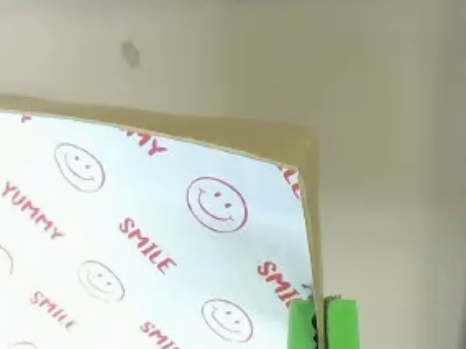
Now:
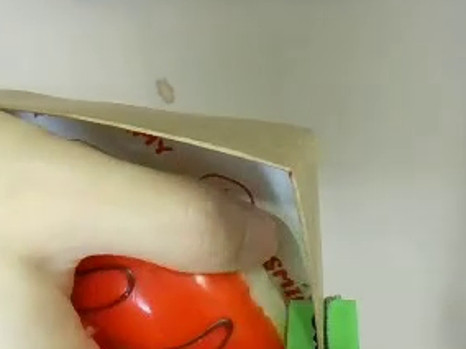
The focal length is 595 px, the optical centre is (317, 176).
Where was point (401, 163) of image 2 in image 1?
[368, 120]
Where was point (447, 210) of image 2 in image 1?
[419, 171]
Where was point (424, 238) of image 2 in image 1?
[397, 202]
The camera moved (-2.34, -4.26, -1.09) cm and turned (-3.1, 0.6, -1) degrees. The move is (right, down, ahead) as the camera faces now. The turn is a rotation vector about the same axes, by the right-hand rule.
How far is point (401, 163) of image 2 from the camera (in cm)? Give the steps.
Same point in image 1: (368, 120)
Lens distortion: small
Corrected for the turn = (368, 120) rotated by (3.1, -0.6, 1) degrees = (363, 88)
Disparity in y = 88 − 163 = -75 px
Pixels from centre = 88 − 176 = -88 px
Depth = (focal length × move down − pixels from centre × move ahead) / disparity = (595 × (-4.26) − (-88) × (-1.09)) / (-75) = (-2534.7 − 95.92) / (-75) = -2630.62 / (-75) = 35.1 cm
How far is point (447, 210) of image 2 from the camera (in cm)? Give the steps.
Same point in image 1: (419, 171)
Lens distortion: small
Corrected for the turn = (419, 171) rotated by (3.1, -0.6, 1) degrees = (413, 141)
Disparity in y = 141 − 210 = -69 px
Pixels from centre = 141 − 176 = -35 px
Depth = (focal length × move down − pixels from centre × move ahead) / disparity = (595 × (-4.26) − (-35) × (-1.09)) / (-69) = (-2534.7 − 38.15) / (-69) = -2572.85 / (-69) = 37.3 cm
